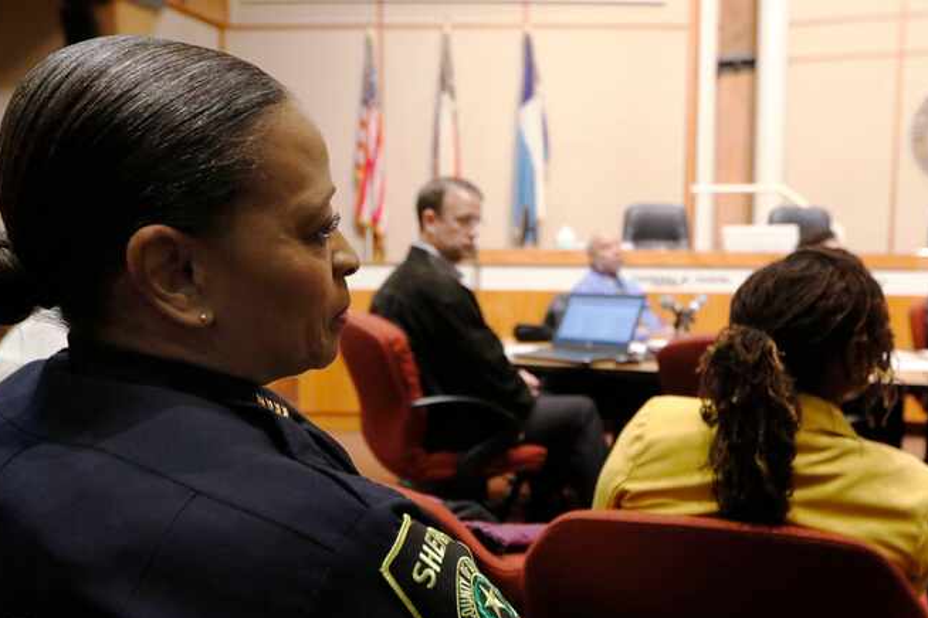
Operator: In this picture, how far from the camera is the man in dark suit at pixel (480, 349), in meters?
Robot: Approx. 3.46 m
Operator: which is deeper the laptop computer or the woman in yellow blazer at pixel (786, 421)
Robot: The laptop computer
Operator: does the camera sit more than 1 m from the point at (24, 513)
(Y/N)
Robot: Y
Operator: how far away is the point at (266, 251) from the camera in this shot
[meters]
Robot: Approx. 1.51 m
